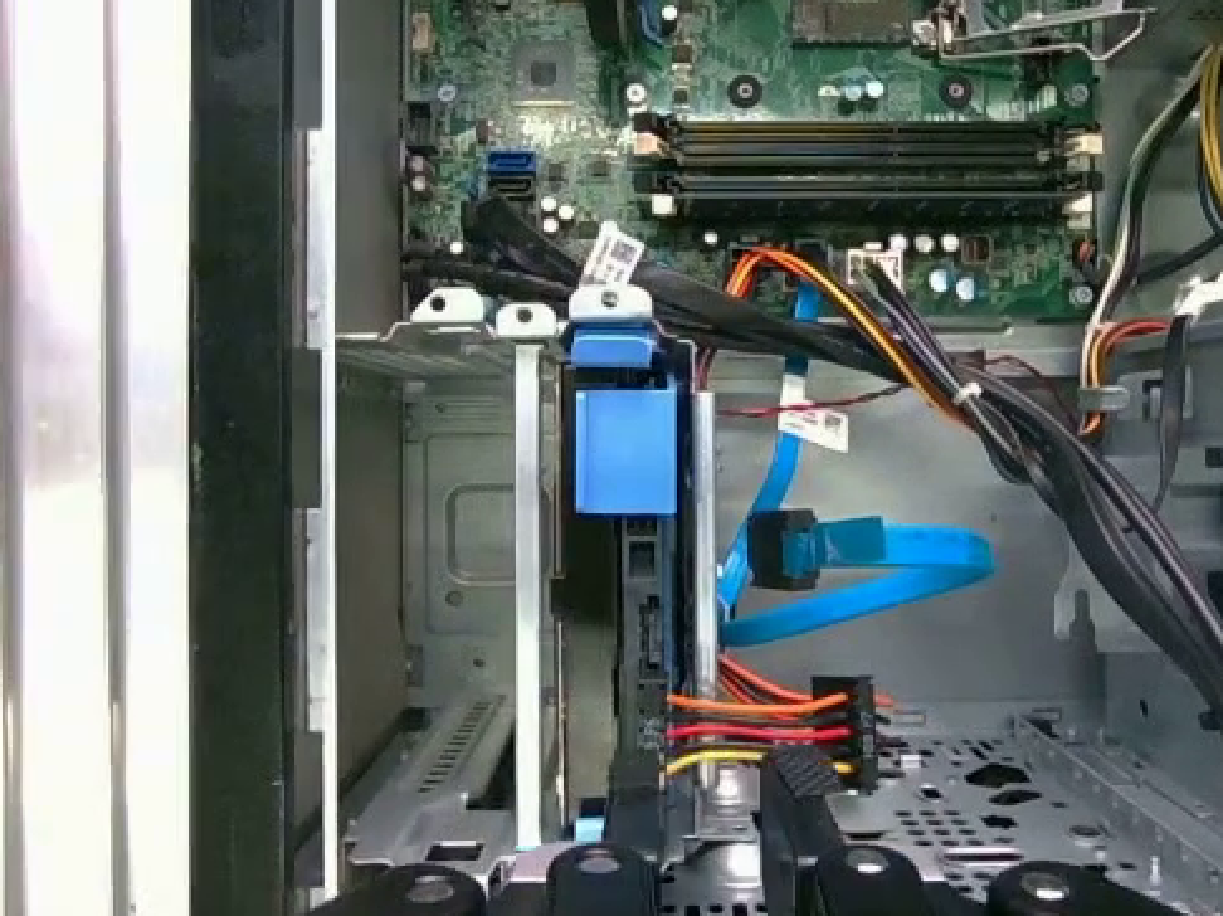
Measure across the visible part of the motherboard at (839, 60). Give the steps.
True span ~ 24.5 cm
Opposite edges: (406, 60), (1098, 60)
Span in the image = 1098 - 406 = 692 px
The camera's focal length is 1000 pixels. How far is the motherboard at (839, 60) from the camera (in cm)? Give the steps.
Distance = focal length * true span / span in the image = 1000 * 24.5 / 692 = 35.4 cm
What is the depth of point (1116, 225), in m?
0.36
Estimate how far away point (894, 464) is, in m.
0.37
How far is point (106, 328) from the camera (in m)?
0.37
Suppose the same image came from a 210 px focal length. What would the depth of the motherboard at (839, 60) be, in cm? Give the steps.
Distance = focal length * true span / span in the image = 210 * 24.5 / 692 = 7.4 cm
